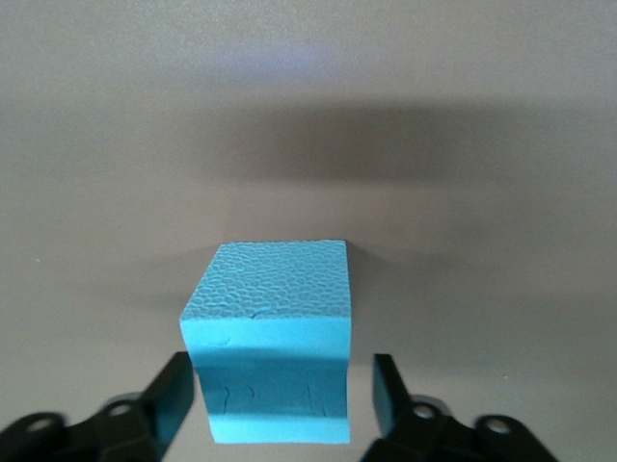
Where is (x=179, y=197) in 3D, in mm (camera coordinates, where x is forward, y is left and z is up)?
(173, 61, 16)

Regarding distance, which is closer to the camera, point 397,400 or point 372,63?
point 397,400

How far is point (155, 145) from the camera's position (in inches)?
6.44

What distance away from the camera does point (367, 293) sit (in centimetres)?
19.1

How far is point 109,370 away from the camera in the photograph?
8.76 inches

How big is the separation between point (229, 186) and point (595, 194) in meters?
0.16

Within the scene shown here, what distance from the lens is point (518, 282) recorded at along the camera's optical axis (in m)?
0.18

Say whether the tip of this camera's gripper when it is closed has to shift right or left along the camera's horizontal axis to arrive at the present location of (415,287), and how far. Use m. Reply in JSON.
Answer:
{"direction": "right", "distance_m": 0.064}

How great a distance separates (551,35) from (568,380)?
18.1 cm

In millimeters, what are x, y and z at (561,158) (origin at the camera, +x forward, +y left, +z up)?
(157, -106, 32)

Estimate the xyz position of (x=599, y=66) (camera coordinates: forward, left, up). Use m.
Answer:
(0.142, -0.110, 0.064)

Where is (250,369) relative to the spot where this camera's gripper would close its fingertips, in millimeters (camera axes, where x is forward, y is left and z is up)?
(-24, 12, 9)

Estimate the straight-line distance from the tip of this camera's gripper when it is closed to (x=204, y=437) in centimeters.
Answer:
12.7

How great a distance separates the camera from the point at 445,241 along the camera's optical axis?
176 mm

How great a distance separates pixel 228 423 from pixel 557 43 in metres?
0.20

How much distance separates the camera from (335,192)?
0.555 feet

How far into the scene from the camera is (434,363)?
8.18 inches

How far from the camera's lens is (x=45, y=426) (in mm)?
100

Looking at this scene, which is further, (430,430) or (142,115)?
(142,115)

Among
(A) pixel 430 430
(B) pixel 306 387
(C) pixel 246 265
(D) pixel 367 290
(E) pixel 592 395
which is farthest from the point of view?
(E) pixel 592 395

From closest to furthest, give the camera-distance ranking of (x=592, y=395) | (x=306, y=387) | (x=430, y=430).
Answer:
(x=430, y=430) < (x=306, y=387) < (x=592, y=395)

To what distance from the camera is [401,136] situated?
157mm

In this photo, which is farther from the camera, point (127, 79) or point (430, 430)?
point (127, 79)

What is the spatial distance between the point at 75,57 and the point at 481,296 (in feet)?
0.70

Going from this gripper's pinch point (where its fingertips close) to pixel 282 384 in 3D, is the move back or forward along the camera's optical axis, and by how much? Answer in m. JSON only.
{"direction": "back", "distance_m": 0.022}

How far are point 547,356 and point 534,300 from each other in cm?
4.0

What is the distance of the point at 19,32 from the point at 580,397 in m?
0.33
